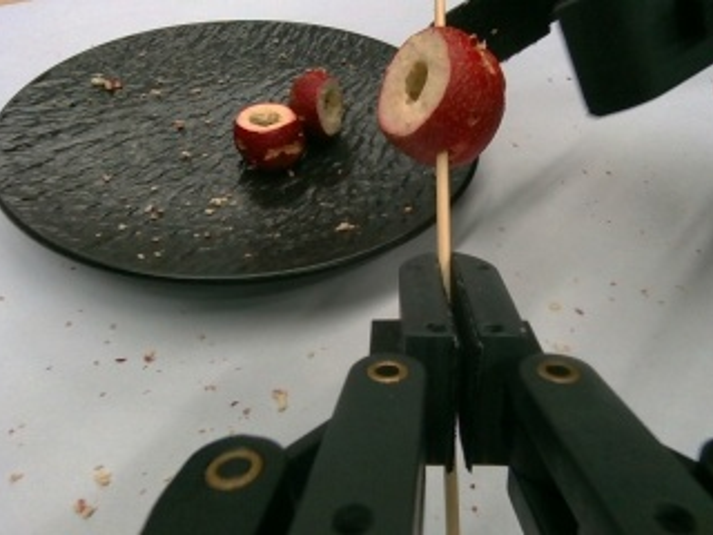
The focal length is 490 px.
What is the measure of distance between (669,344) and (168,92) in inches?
10.12

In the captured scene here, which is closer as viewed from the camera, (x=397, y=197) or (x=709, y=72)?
(x=397, y=197)

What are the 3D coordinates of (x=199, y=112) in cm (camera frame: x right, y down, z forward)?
(-7.8, -7.7, 24.7)

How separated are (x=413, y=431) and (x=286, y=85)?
24.6cm

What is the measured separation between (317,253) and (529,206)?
112 millimetres

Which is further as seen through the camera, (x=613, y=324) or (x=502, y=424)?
(x=613, y=324)

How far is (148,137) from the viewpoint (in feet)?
0.749

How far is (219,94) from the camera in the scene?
0.259m

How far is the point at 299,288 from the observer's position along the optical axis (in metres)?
0.186

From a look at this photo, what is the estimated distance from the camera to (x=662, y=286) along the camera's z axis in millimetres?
193

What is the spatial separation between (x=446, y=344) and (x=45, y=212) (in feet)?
0.533

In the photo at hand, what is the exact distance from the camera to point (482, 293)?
86 millimetres

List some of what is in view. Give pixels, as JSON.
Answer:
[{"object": "skewer", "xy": [442, 177]}]

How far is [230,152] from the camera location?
22.7cm

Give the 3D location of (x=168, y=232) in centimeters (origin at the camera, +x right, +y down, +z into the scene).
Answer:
(-6.8, -1.3, 18.2)

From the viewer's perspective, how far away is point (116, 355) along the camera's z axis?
0.165 metres

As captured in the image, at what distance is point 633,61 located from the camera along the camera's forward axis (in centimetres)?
11.0

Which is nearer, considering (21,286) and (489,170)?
(21,286)
